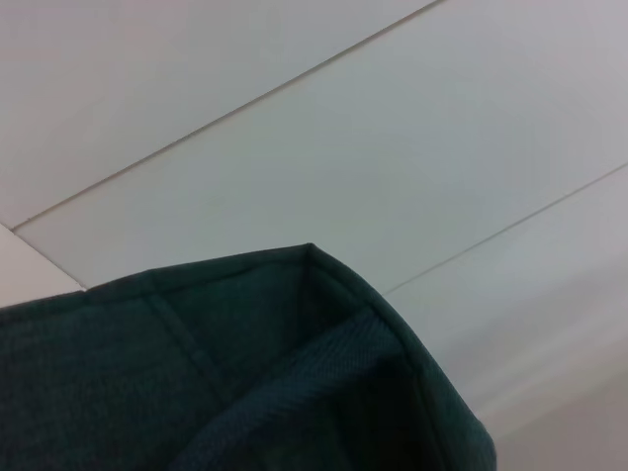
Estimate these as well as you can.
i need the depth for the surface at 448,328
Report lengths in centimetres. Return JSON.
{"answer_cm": 86.8}
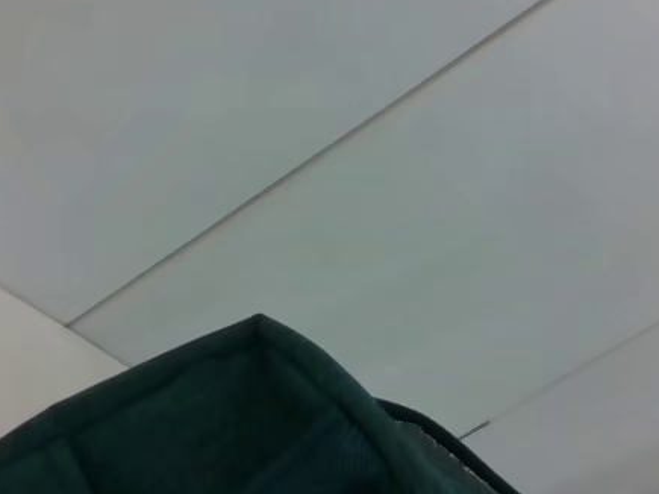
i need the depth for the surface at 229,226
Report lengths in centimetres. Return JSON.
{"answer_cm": 51.0}
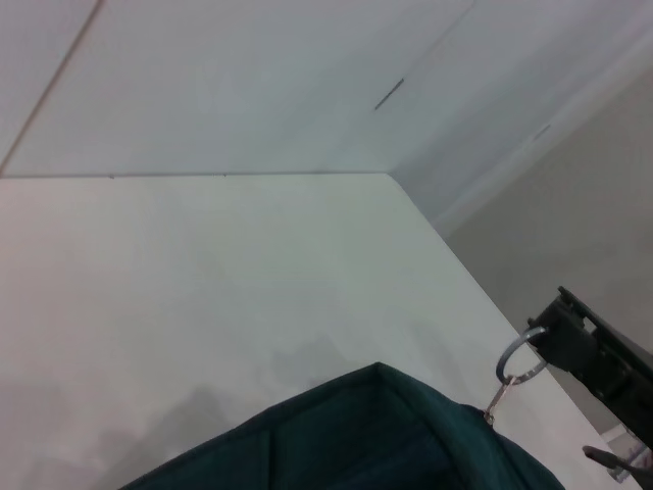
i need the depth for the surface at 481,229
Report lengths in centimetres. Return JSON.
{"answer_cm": 162.9}
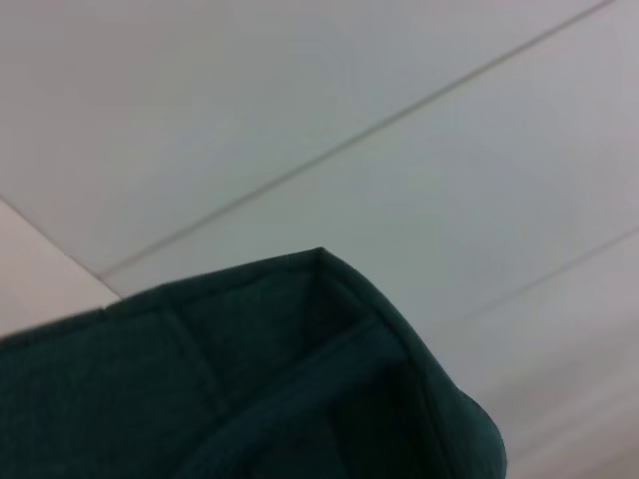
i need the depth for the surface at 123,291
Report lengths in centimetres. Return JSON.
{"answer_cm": 52.9}
